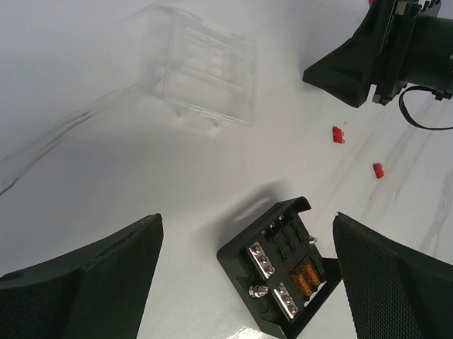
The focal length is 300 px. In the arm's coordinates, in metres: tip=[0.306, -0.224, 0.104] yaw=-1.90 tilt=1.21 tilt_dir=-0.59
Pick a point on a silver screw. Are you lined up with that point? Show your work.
Silver screw: pixel (257, 292)
Going straight down, the gripper lands at: (166, 232)
Gap right in the image ≈ 0.069 m
Gap up in the image ≈ -0.045 m
Image right, in the arm's axes = (cos(yaw), sin(yaw)) = (cos(-1.90), sin(-1.90)) = (-0.323, -0.946)
Image up, in the arm's axes = (-sin(yaw), cos(yaw)) = (0.946, -0.323)
Move = gap right × image right + gap up × image up = 0.069 × (-0.323, -0.946) + (-0.045) × (0.946, -0.323) = (-0.065, -0.051) m
Target = tip + move = (0.306, -0.224) + (-0.065, -0.051) = (0.241, -0.275) m
Length of the move = √((-0.065)² + (-0.051)²) = 0.083 m
Lined up (within 0.02 m)? 0.083 ≥ 0.02, so no
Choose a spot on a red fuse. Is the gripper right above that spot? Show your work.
Red fuse: pixel (379, 167)
Going straight down, the gripper lands at: (166, 232)
Gap right in the image ≈ 0.273 m
Gap up in the image ≈ 0.097 m
Image right, in the arm's axes = (cos(yaw), sin(yaw)) = (cos(-1.90), sin(-1.90)) = (-0.323, -0.946)
Image up, in the arm's axes = (-sin(yaw), cos(yaw)) = (0.946, -0.323)
Move = gap right × image right + gap up × image up = 0.273 × (-0.323, -0.946) + 0.097 × (0.946, -0.323) = (0.004, -0.290) m
Target = tip + move = (0.306, -0.224) + (0.004, -0.290) = (0.310, -0.514) m
Length of the move = √(0.004² + (-0.290)²) = 0.290 m
Lined up (within 0.02 m)? 0.290 ≥ 0.02, so no
